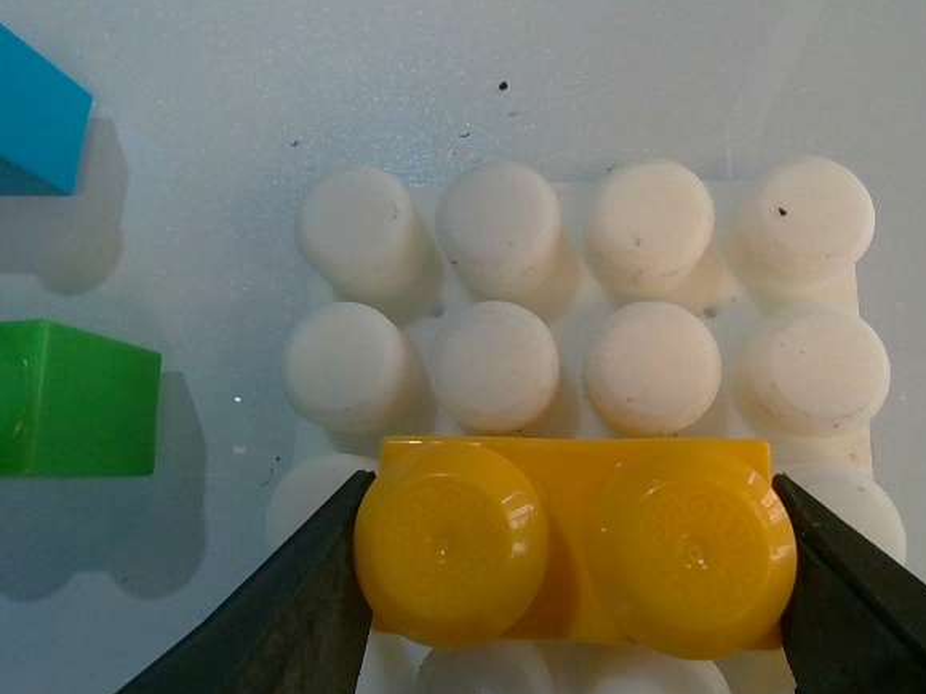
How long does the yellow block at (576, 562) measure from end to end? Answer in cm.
5.5 cm
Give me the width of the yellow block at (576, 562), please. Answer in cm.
2.8 cm
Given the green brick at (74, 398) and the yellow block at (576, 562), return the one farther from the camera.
the green brick
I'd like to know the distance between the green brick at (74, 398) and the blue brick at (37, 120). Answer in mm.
80 mm
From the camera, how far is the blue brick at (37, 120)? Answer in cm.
15.8 cm
